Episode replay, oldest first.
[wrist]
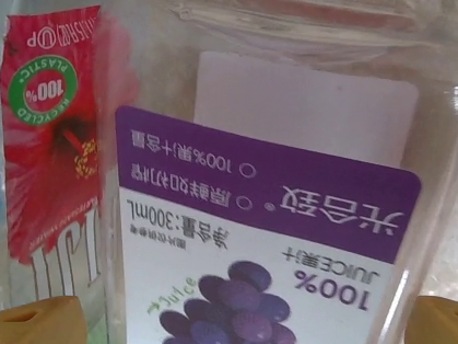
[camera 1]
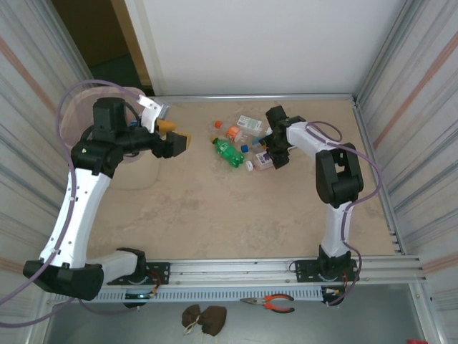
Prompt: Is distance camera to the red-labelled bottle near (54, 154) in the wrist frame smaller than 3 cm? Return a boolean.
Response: false

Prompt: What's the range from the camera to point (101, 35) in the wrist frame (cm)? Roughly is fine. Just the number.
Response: 8

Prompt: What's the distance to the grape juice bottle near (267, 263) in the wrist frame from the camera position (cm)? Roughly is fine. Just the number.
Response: 8

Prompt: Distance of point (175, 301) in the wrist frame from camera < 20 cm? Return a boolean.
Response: true

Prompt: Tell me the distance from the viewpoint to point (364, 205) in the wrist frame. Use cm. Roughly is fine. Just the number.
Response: 7

